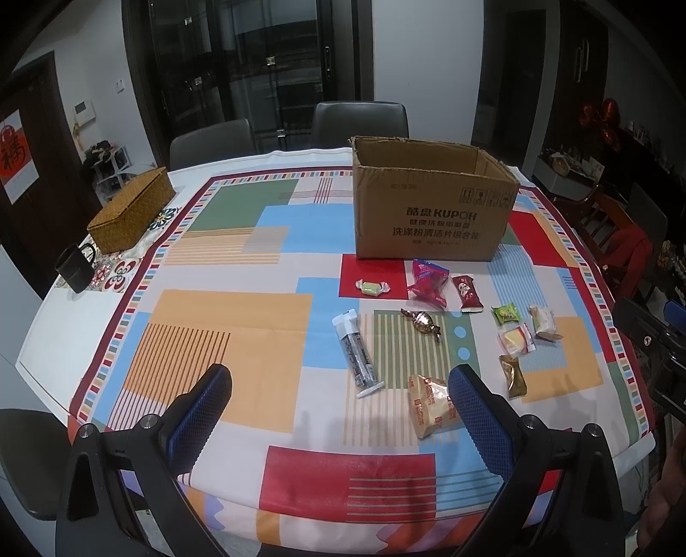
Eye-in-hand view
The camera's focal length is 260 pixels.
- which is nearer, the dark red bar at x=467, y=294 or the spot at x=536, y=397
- The spot at x=536, y=397.
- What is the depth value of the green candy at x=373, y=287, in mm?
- 354 mm.
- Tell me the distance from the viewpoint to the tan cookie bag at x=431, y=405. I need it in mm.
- 231 mm.
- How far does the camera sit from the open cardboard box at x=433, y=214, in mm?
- 325 mm.
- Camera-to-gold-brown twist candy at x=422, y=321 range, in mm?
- 308 mm.
